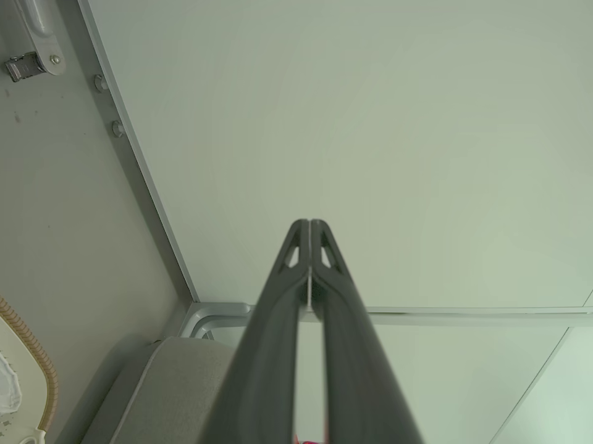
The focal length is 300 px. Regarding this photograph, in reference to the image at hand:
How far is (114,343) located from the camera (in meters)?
0.684

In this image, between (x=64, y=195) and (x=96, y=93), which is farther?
(x=96, y=93)

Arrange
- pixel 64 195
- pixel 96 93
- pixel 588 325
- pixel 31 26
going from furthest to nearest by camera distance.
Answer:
pixel 588 325 > pixel 96 93 > pixel 64 195 > pixel 31 26

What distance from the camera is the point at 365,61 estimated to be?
516 millimetres

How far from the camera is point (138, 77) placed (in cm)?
57.2

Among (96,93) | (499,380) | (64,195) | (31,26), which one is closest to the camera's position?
(31,26)

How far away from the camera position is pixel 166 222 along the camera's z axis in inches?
30.33

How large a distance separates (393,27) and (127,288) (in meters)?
0.790

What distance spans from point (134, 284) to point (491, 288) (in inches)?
35.77

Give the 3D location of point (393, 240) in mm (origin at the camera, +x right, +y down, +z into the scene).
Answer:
(234, 45, 726)

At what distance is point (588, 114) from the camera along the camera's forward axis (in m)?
0.490

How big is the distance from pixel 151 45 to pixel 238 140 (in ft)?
0.758

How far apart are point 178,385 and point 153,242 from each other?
1.257 ft

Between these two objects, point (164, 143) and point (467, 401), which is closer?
point (164, 143)

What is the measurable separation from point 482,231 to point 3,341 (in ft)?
2.735

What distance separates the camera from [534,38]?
444 mm

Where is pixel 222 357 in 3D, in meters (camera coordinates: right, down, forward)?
(-0.168, 0.308, 0.688)

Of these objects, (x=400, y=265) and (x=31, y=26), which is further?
(x=400, y=265)

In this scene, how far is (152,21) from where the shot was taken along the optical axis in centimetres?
51.5

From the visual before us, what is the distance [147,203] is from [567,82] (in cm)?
93.2

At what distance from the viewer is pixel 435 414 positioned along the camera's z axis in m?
1.113

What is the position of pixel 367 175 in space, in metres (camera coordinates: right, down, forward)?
(0.153, -0.101, 0.640)

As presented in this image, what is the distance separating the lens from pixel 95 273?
2.070ft
